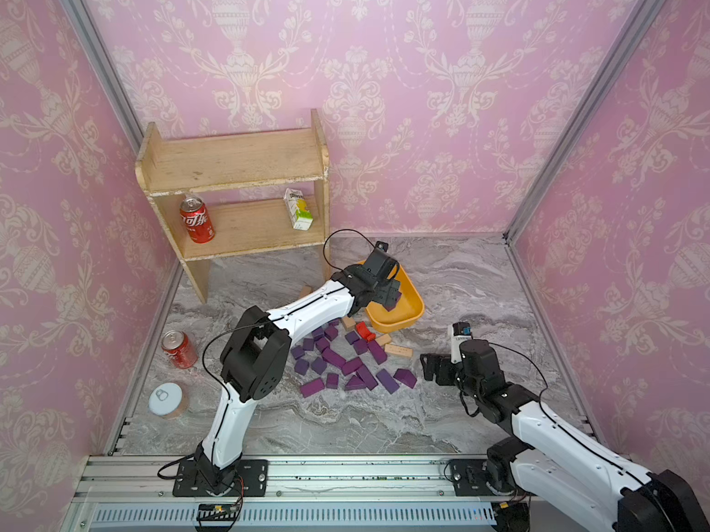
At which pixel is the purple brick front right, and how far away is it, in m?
(390, 384), 0.887 m
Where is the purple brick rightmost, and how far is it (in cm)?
(405, 377), 88.0 cm
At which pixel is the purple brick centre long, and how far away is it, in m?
(333, 358), 0.922 m
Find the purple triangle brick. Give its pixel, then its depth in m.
(355, 383), 0.871 m
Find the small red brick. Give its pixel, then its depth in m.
(361, 328), 0.983 m
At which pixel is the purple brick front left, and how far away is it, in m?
(307, 389), 0.881 m
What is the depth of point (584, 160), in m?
0.922
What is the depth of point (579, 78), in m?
0.847
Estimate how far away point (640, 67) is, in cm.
75.5
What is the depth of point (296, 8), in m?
0.738
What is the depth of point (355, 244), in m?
1.209
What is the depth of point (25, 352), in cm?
62.1
